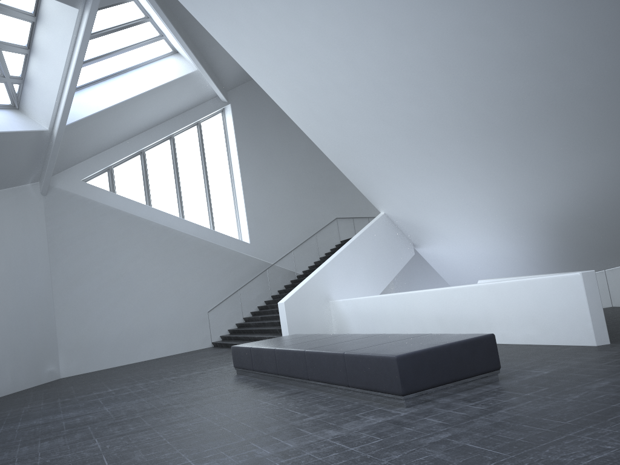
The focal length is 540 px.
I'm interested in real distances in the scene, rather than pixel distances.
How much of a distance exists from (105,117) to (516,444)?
52.2 ft

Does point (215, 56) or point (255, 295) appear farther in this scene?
point (255, 295)

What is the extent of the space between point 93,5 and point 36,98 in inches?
138

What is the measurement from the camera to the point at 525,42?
797 cm

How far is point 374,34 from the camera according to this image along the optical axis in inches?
388

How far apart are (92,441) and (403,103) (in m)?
8.54

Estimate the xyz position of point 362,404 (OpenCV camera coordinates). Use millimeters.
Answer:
(616, 2027, 6318)

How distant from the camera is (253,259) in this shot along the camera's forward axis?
2151cm

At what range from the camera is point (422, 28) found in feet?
29.5

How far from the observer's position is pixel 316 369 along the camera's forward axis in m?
7.59

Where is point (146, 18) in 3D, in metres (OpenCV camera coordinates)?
(-5.08, -6.64, 16.65)

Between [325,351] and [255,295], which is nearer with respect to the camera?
[325,351]

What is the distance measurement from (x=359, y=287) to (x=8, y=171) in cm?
1037

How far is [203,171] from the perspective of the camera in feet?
70.1

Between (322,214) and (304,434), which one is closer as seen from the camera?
(304,434)

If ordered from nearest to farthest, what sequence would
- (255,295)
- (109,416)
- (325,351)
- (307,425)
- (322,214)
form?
(307,425), (325,351), (109,416), (255,295), (322,214)

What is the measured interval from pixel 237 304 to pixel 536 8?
15620 millimetres

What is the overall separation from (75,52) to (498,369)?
12.4 metres

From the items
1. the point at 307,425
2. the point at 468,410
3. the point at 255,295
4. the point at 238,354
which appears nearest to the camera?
the point at 468,410

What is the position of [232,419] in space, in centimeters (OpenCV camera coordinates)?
(-95, 229, 657)

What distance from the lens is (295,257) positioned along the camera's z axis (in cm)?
2300

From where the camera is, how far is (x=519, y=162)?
10886 millimetres

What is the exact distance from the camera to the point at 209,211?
69.5ft
